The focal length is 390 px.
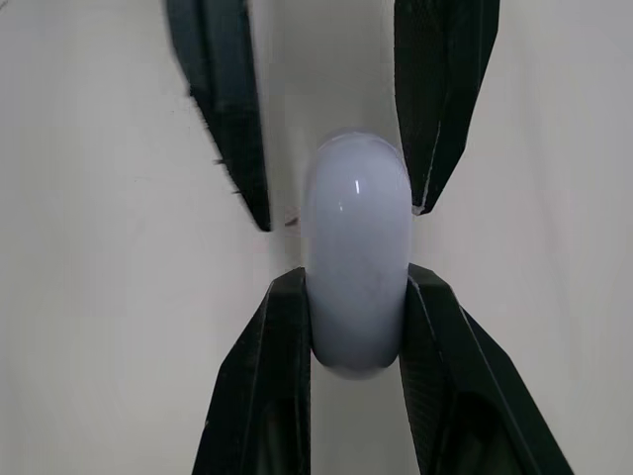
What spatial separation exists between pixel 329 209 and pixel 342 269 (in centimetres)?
1.1

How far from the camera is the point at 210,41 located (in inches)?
2.67

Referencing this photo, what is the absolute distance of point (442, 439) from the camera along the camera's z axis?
0.210ft

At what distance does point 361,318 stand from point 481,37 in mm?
59

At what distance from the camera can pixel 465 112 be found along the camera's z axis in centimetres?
7.9

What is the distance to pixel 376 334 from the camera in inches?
2.95

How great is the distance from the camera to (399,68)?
0.10 metres

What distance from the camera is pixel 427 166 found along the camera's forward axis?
83 mm

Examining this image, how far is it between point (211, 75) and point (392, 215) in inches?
1.63

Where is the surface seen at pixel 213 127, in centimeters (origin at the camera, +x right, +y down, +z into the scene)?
(-2.0, -2.1, 7.2)

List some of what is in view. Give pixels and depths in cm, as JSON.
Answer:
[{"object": "earbud case", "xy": [358, 227], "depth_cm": 7.0}]

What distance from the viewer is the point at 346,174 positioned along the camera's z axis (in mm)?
72

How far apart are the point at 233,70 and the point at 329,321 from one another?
5.0 cm

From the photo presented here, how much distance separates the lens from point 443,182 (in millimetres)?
85

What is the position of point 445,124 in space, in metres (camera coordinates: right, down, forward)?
(0.026, -0.023, 0.078)
